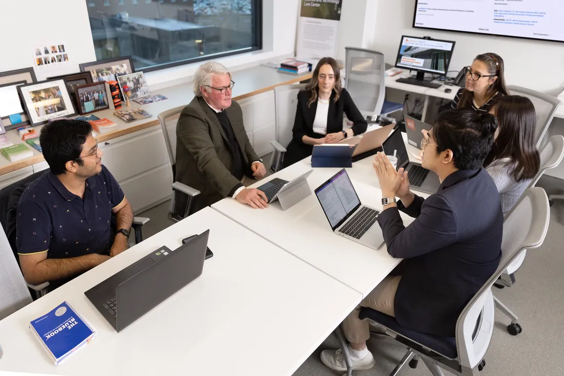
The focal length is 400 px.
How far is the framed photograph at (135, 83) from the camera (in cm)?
335.5
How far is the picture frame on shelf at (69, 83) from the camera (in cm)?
297.7
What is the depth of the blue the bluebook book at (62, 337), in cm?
126.6
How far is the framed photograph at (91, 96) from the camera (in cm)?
302.1
